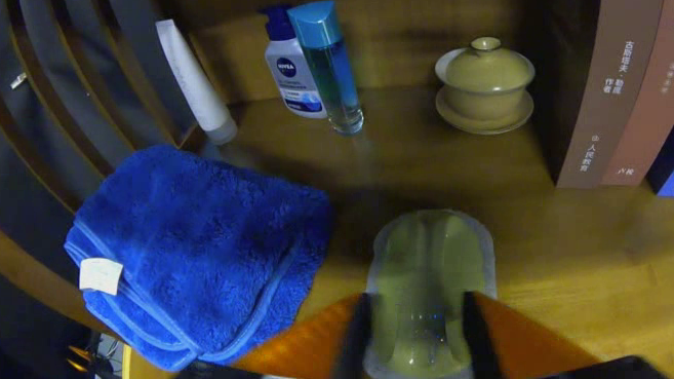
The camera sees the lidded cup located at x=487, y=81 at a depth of 9 inches.
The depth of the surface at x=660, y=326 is 5 inches.
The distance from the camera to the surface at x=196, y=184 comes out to 9 inches.
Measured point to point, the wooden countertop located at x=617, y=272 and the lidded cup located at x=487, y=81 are 7 inches apart.
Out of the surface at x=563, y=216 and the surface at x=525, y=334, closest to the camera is the surface at x=525, y=334.
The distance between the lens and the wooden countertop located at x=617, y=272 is 6 inches.
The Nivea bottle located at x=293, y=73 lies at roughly 12 inches from the camera.
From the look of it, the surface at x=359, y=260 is 9 inches from the camera.
